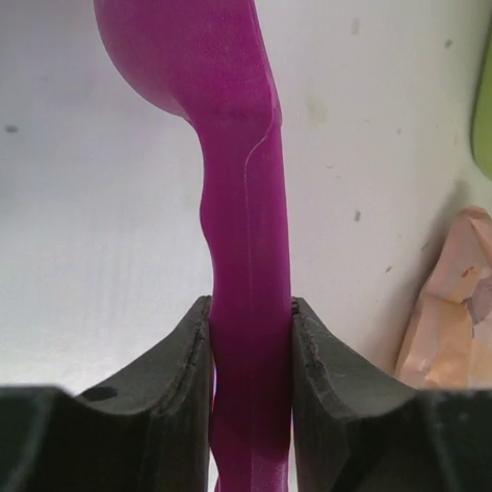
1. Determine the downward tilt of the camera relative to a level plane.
48 deg.
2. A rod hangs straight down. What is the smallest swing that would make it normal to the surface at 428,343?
43 deg.
